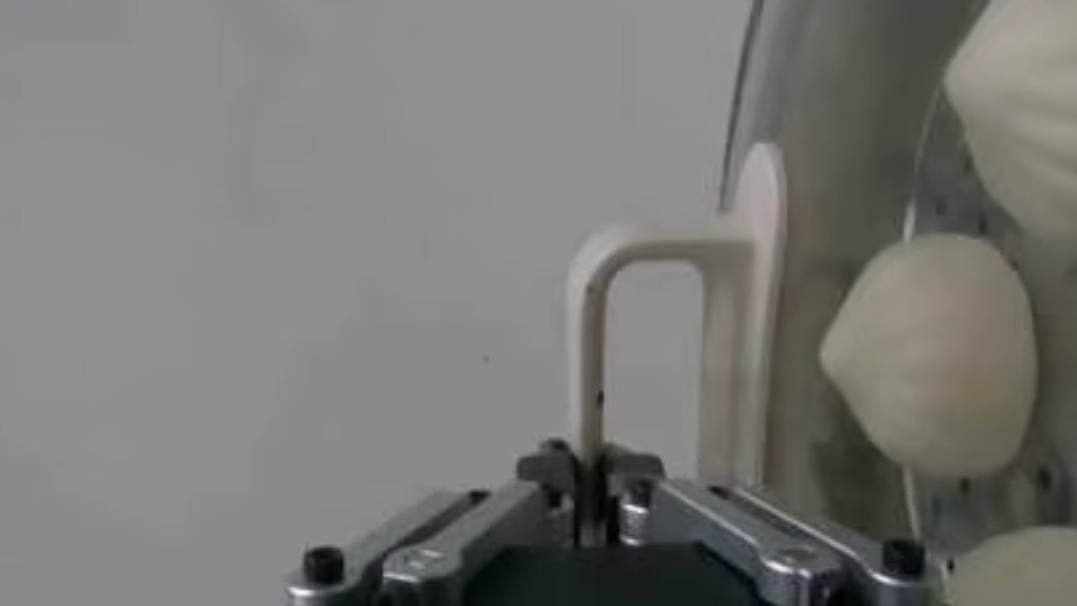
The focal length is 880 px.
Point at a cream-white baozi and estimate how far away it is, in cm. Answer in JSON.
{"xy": [932, 362], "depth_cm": 26.3}
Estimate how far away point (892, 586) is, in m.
0.152
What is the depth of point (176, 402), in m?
0.554
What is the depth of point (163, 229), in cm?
53.5
